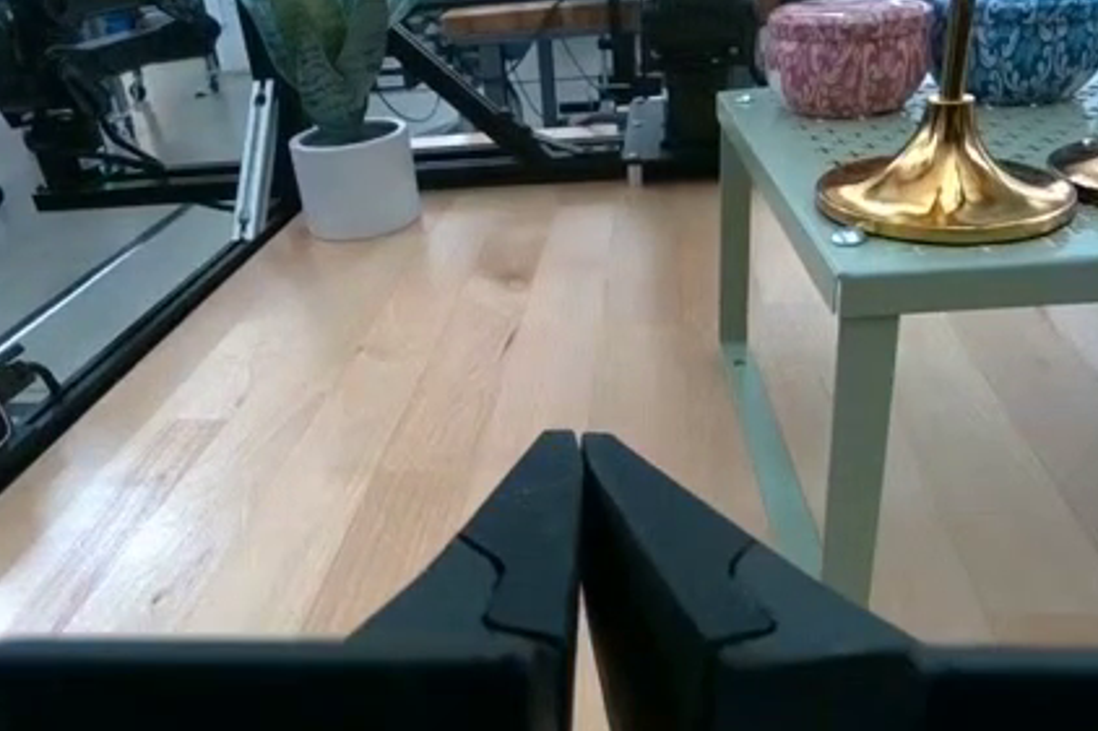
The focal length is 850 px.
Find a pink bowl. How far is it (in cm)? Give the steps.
Position in the image: (849, 40)
Endpoints: (771, 63), (926, 49)
Size in the image = √((926 − 771)² + (63 − 49)²) = 156 px
Actual size ≈ 5.7 cm
Distance from the camera = focal length × actual size / size in the image = 850 × 5.7 / 156 = 31.1 cm
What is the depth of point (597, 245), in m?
0.605
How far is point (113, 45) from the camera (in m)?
0.808
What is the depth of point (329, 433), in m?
0.421
